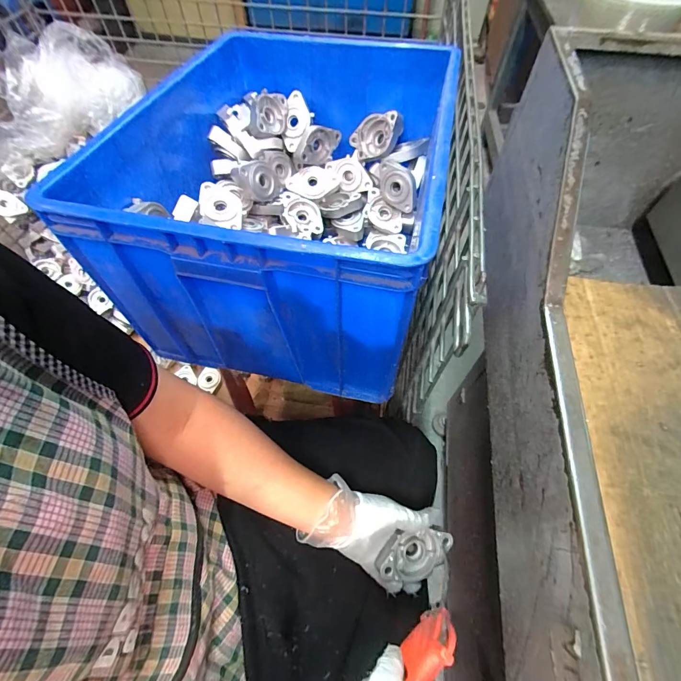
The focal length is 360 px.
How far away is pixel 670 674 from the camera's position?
206 millimetres

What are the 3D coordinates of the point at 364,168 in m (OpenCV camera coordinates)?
(0.047, -0.336, 0.709)

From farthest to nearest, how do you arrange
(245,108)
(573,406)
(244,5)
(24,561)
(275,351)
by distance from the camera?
1. (244,5)
2. (245,108)
3. (275,351)
4. (573,406)
5. (24,561)

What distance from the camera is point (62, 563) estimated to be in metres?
0.198

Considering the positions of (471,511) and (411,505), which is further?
(471,511)

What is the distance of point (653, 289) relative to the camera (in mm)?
371

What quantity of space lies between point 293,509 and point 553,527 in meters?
0.258

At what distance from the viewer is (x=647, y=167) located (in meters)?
0.530

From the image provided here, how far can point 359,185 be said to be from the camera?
0.720 metres

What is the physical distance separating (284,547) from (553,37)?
2.154 ft

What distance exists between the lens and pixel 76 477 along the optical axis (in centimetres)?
21.5

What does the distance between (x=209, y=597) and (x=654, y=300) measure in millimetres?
530

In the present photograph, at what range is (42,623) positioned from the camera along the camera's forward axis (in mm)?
184

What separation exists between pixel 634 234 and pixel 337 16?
0.879 m

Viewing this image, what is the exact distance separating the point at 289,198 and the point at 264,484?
20.14 inches

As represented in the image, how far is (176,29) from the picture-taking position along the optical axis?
38.23 inches

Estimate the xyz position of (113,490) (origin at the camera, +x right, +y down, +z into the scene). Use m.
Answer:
(-0.147, 0.097, 0.235)

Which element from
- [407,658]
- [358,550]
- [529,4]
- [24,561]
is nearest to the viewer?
[24,561]

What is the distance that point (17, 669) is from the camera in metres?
0.168

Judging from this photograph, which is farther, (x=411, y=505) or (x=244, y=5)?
(x=244, y=5)

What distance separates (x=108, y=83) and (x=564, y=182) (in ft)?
4.045

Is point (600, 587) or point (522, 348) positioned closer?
point (600, 587)

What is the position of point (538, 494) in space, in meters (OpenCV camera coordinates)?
(0.158, 0.123, 0.289)
